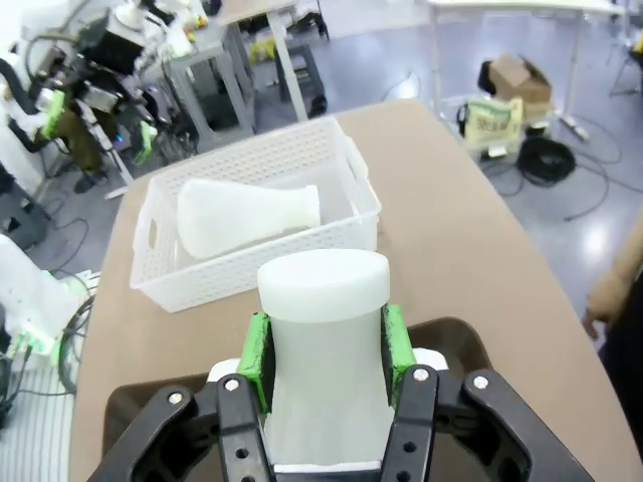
### Tell me which of pixel column 510, row 36 and pixel column 89, row 304 sits nearer to the lens.
pixel column 89, row 304

### Looking at this photo, what's the depth of pixel column 623, row 133 in centimeters?
173.4 cm

### Looking at this photo, what's the depth of pixel column 158, row 263 in centimeters?
42.5 cm

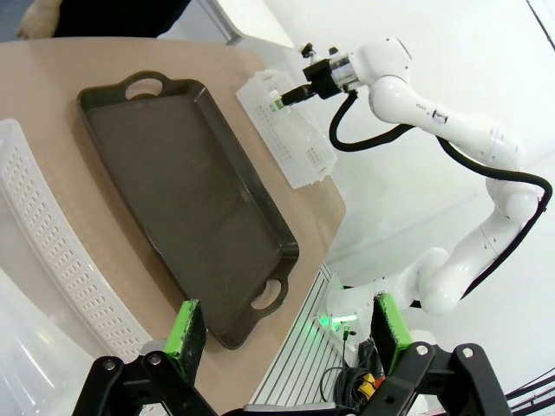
### Tell me which of pixel column 162, row 163 and pixel column 438, row 92 sits nearer to the lens.
pixel column 162, row 163

### Looking at this photo, what's the depth of pixel column 178, row 186 in centimeters?
44.1 cm

### Looking at this photo, what's the depth of pixel column 284, row 28 in centimeters?
131.6 cm

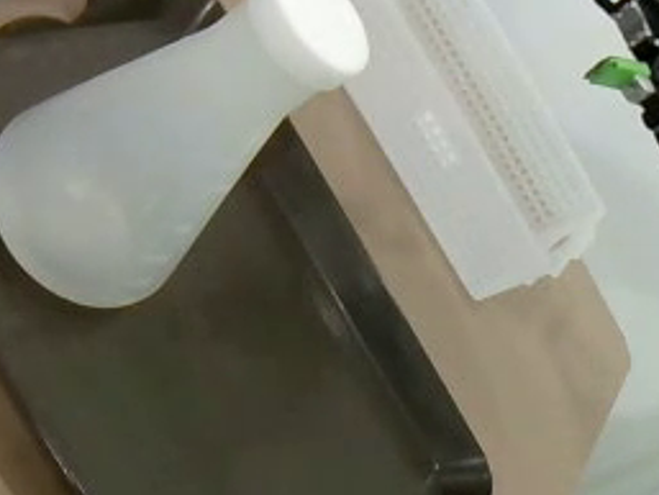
### Tell me which of pixel column 85, row 47 and pixel column 503, row 339 sits nearer to the lens.
pixel column 85, row 47

### Looking at this photo, what's the depth of pixel column 285, row 434 in centimeters?
49.1 cm

### Looking at this photo, what's the depth of pixel column 29, row 3 in centimeters?
48.6 cm

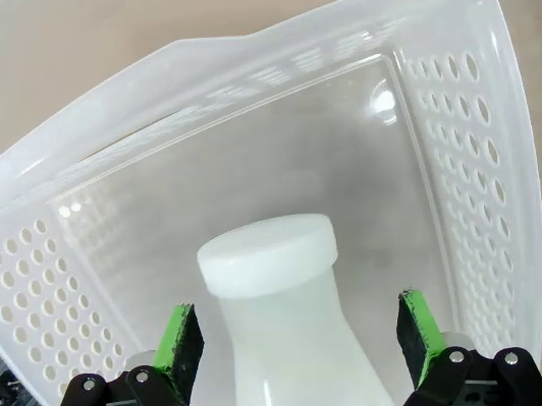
### Tell me which of pixel column 127, row 239 and pixel column 363, row 64 sits nearer to the lens.
pixel column 363, row 64

### Looking at this photo, what's the depth of pixel column 99, row 188 in centimeters?
17.0 cm

### Looking at this photo, what's the depth of pixel column 494, row 172 in centimeters?
9.8 cm

